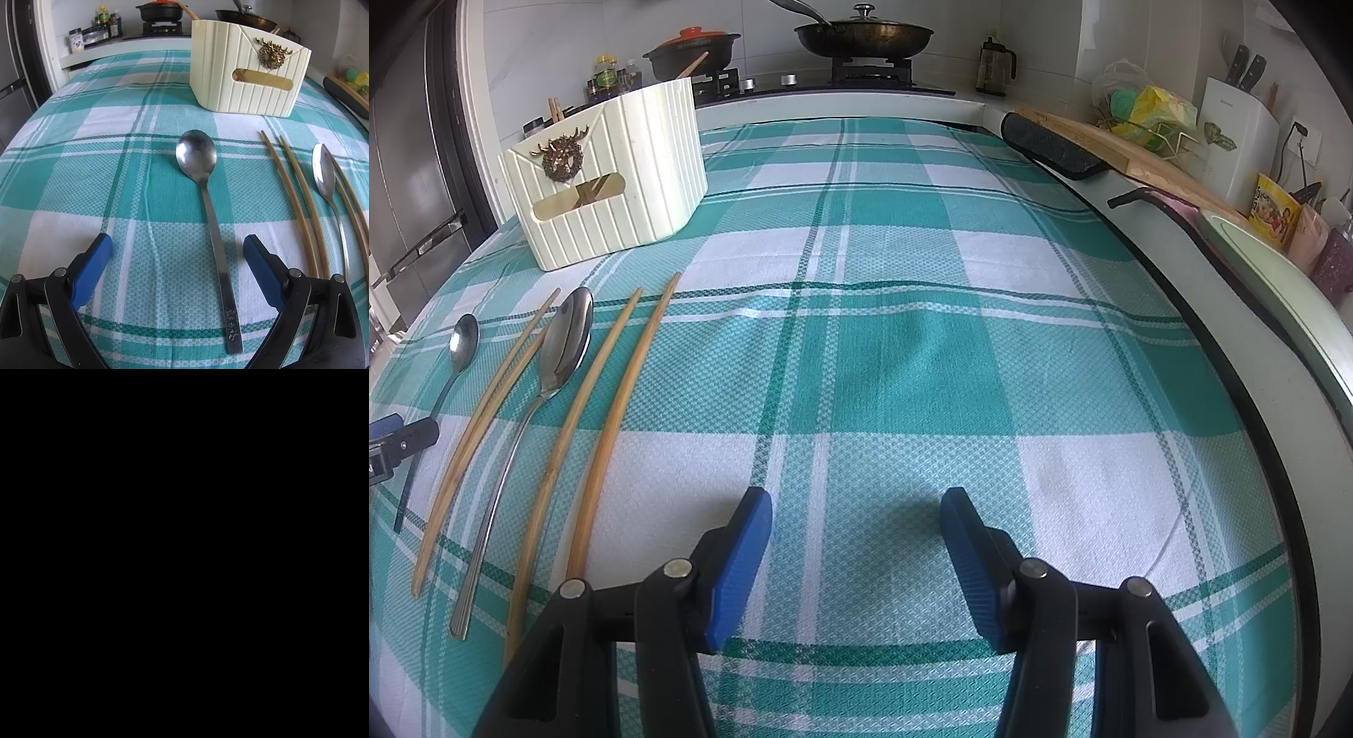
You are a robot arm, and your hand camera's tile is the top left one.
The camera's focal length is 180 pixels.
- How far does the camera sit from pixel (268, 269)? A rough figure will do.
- 7 cm.
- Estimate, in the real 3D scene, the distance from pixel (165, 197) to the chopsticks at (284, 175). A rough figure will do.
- 12 cm.
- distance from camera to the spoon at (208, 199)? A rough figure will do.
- 14 cm.
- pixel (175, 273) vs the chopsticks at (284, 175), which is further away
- The chopsticks at (284, 175).
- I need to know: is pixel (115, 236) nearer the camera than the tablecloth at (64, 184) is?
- Yes.
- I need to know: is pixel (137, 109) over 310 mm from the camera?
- No.
